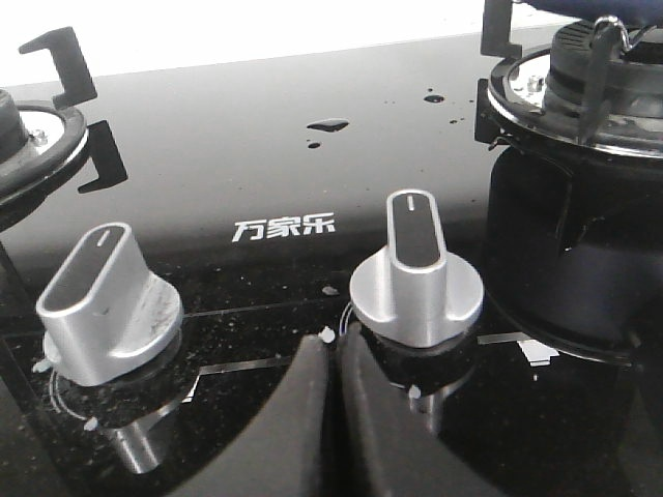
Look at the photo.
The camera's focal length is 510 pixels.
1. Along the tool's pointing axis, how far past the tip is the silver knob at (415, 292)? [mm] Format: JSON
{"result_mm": 26}
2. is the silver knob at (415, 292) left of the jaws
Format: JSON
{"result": false}
